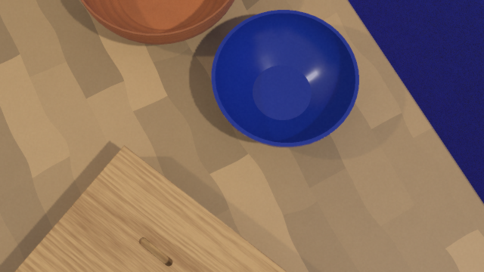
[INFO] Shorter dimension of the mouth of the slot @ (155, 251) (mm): 5
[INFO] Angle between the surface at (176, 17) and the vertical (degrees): 90
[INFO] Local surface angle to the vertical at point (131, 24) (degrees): 57
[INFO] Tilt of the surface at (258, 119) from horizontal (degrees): 34
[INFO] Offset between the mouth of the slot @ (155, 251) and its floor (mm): 7
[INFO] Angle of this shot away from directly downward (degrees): 17
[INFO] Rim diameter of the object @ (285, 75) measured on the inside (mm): 103
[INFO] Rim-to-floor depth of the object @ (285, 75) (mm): 34
